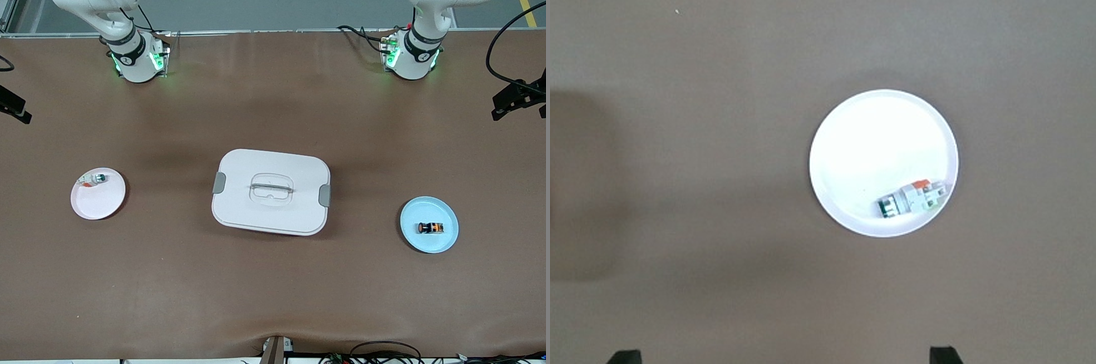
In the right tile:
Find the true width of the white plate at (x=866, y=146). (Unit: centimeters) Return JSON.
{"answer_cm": 18.9}
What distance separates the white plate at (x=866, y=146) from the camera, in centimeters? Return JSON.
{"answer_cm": 61.7}
